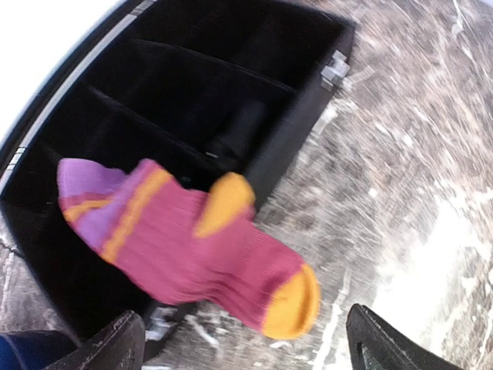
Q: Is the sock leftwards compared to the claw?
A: yes
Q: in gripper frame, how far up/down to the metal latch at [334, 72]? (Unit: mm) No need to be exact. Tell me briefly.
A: The gripper should go 92 millimetres up.
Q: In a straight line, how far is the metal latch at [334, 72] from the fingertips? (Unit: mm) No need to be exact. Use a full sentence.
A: The gap from the gripper tips to the metal latch at [334, 72] is around 178 millimetres.
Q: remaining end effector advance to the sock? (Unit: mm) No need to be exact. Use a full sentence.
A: The gripper's remaining advance to be level with the sock is 70 millimetres.
